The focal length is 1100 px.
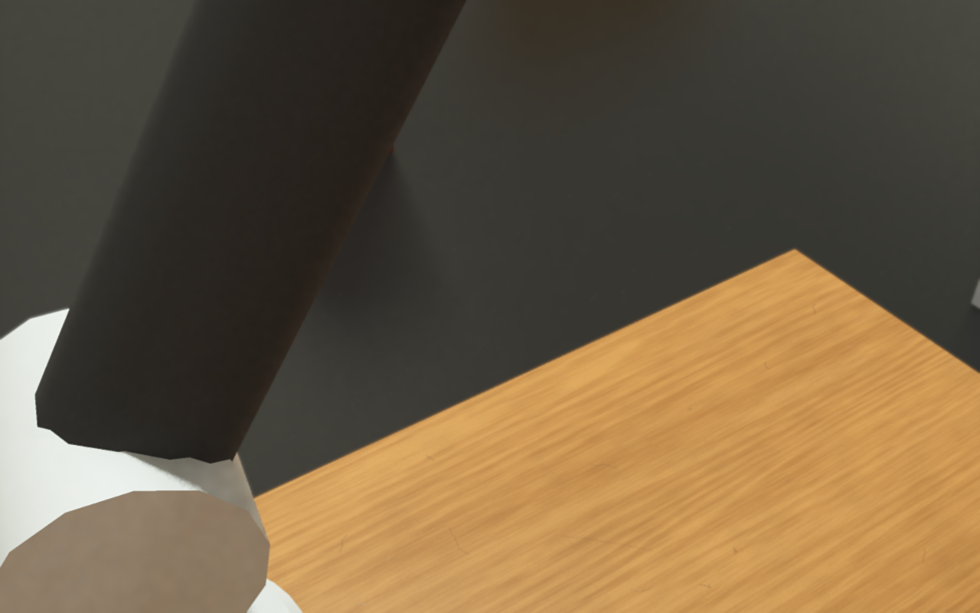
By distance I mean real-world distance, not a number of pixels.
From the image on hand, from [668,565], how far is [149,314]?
9.17 inches

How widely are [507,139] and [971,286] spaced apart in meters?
0.957

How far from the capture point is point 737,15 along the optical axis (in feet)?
9.169

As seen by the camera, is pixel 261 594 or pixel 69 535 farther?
pixel 261 594

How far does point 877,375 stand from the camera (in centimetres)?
46.9

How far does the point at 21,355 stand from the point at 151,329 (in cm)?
6.0

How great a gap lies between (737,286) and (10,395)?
13.68 inches

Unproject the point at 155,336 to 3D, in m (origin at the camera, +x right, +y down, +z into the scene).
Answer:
(-0.069, 0.006, 0.228)

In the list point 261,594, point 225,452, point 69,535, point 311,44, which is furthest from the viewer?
point 261,594

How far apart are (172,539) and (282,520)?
0.170 m

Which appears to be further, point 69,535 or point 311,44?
point 69,535

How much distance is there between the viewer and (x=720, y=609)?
379 millimetres

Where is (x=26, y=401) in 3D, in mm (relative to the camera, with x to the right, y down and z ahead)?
(-108, 22, 255)

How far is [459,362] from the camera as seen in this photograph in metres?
1.787

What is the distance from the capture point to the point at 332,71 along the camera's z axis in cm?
20.5

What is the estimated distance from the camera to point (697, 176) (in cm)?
221.2

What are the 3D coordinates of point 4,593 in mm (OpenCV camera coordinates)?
(-103, 61, 233)

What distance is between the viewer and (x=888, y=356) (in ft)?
1.571

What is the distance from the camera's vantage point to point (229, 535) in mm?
251

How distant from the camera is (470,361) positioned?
5.871 feet

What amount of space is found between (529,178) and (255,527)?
6.529 ft

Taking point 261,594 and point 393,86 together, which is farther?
point 261,594

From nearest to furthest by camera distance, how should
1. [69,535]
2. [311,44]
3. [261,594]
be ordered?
[311,44] < [69,535] < [261,594]
